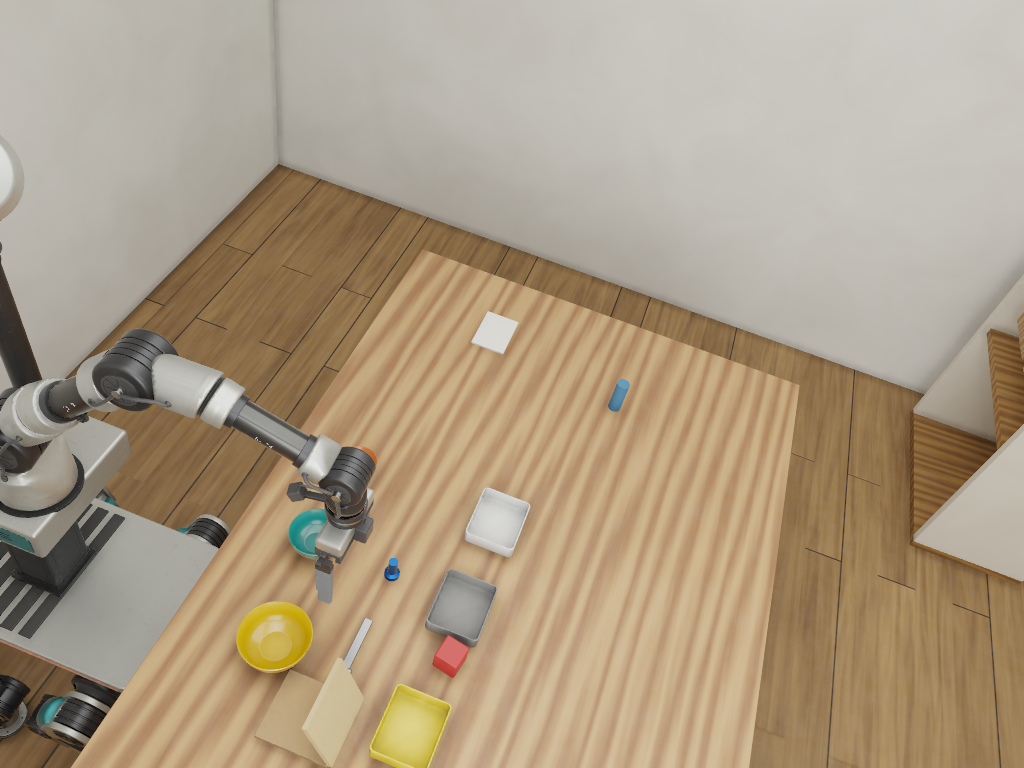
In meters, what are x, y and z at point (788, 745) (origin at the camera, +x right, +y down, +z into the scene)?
(0.802, 1.048, 2.475)

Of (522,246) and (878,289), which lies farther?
(522,246)

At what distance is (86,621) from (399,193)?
240.4 cm

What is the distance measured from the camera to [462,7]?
307.2 cm

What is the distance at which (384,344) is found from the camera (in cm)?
217.1

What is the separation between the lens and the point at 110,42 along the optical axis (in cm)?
250.4

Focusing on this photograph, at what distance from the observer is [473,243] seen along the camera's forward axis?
12.199ft

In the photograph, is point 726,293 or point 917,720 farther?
point 726,293

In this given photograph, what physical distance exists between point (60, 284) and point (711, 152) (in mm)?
2269

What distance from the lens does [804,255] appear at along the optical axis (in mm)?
3315

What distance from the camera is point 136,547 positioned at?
1.91m

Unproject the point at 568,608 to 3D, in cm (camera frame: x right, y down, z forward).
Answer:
(11.7, 46.6, 177.2)

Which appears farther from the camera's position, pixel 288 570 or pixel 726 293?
pixel 726 293

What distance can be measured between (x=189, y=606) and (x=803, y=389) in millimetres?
2607

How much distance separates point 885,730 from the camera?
2.56 m

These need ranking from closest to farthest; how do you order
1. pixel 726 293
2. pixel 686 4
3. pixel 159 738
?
pixel 159 738, pixel 686 4, pixel 726 293

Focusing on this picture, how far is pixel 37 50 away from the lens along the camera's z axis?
224.6 cm

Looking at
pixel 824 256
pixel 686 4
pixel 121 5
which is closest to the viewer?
pixel 121 5

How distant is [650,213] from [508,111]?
2.252 feet

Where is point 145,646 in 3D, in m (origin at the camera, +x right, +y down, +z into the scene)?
(-0.759, 0.544, 1.768)

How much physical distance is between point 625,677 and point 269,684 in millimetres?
683

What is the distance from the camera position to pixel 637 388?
7.296 feet

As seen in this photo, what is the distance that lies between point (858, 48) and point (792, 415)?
1.31 metres
